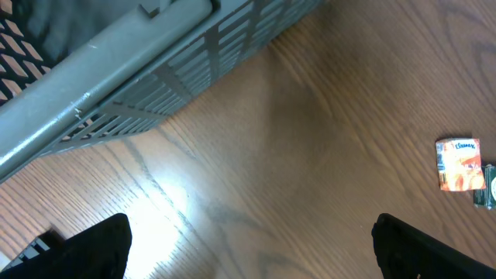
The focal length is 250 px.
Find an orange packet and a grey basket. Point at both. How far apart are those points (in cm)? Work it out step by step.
Orange packet: pixel (459, 150), depth ≈ 35.5 cm
Grey basket: pixel (133, 74), depth ≈ 11.8 cm
Gap in the image plane ≈ 35.6 cm
Depth gap = 35.5 − 11.8 = 23.7 cm
Distance = √(gap in the image plane² + depth gap²) = √(35.6² + 23.7²) = 42.8 cm
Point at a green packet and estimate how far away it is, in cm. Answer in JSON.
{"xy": [484, 194], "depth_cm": 37.0}
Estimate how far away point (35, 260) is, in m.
0.064
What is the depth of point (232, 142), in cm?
35.5
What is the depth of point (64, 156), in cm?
33.5
